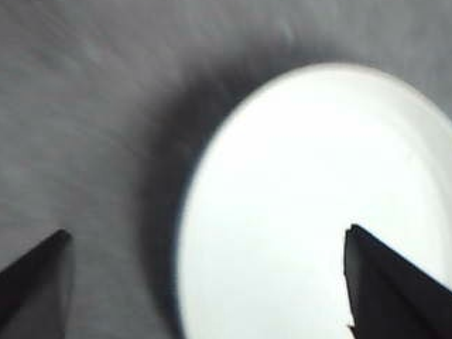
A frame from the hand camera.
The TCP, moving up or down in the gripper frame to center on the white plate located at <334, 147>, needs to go 3 inches down.
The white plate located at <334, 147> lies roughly 9 inches from the fingertips.
